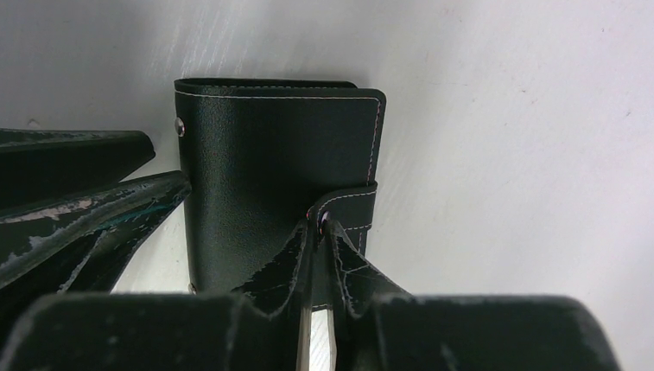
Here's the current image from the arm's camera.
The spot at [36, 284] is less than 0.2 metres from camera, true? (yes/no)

Yes.

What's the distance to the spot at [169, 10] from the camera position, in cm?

~12.7 centimetres.

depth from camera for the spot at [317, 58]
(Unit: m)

~0.148 metres.

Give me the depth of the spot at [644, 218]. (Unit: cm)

~25.2 centimetres.

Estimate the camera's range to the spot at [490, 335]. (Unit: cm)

~3.2 centimetres.

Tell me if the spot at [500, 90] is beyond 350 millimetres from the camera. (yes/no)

No.

